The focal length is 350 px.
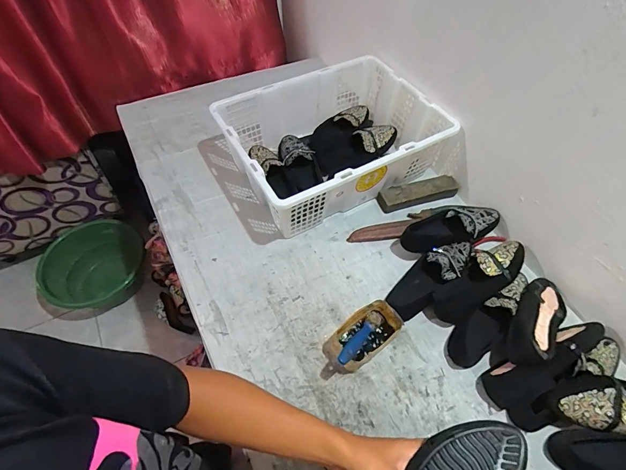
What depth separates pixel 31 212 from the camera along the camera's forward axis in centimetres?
136.8

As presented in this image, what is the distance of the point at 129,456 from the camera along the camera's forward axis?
10.90 inches

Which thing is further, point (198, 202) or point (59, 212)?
point (59, 212)

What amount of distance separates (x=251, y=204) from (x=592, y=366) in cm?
75.4

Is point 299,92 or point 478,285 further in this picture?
point 299,92

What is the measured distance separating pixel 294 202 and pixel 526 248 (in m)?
0.515

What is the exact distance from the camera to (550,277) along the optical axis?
28.53 inches

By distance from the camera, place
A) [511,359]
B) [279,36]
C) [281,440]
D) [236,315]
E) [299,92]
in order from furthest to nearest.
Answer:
1. [279,36]
2. [299,92]
3. [236,315]
4. [511,359]
5. [281,440]

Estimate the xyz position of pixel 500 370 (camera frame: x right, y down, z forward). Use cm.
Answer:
(33.6, 24.3, 62.1)

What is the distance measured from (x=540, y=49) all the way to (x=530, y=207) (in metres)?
0.303

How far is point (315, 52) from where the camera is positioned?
1442 millimetres

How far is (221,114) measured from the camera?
0.829 metres

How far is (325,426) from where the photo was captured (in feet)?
1.357

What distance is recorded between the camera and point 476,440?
0.400m

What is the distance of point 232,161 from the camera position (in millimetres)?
938

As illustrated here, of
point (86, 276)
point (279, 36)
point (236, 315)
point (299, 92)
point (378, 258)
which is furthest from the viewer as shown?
point (86, 276)

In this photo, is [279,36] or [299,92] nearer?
[299,92]

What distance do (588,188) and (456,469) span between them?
1.707 ft

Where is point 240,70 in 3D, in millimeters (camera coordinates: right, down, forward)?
(-279, -634, 1332)

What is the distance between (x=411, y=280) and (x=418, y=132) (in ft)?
1.294

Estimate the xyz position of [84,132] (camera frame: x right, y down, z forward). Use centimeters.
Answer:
(-83.9, -37.7, 127.4)

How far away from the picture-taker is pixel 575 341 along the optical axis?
616 mm

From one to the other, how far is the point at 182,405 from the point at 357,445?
0.208 m
